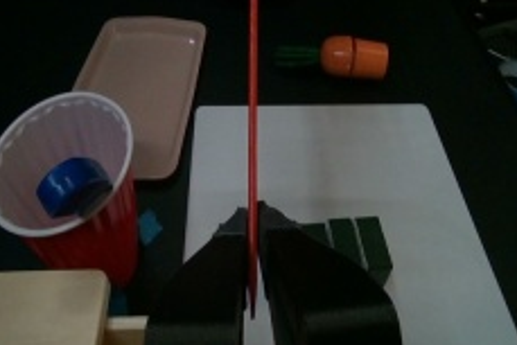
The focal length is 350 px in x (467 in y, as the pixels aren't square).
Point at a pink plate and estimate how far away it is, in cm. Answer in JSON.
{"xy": [145, 75], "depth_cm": 41.5}
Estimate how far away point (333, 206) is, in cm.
31.7
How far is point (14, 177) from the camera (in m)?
0.25
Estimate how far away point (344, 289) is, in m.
0.08
